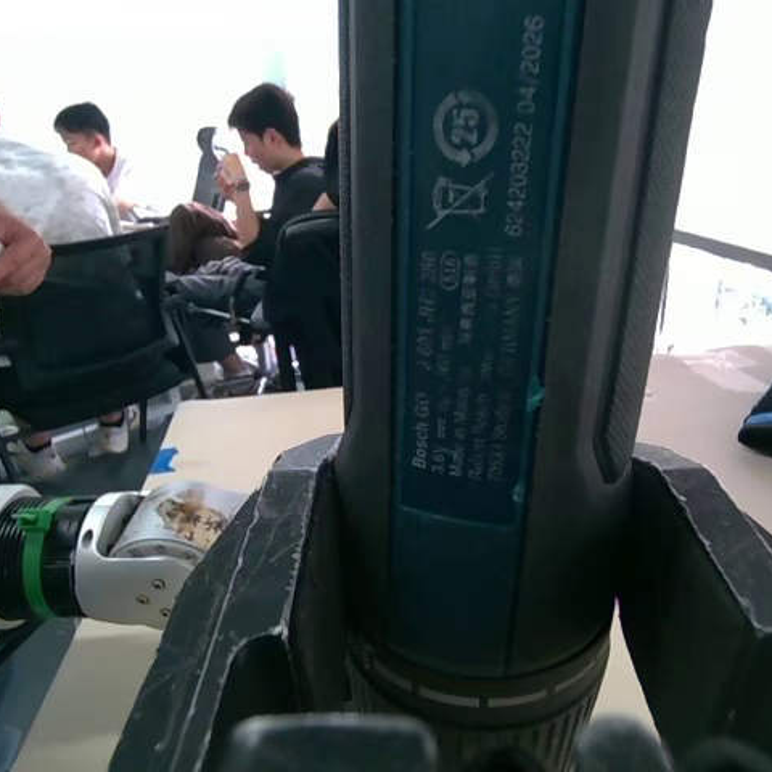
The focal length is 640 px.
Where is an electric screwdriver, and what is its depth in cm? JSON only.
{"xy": [513, 143], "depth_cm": 5.7}
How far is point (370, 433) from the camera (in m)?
0.069
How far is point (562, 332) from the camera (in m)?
0.061
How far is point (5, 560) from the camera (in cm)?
27.0
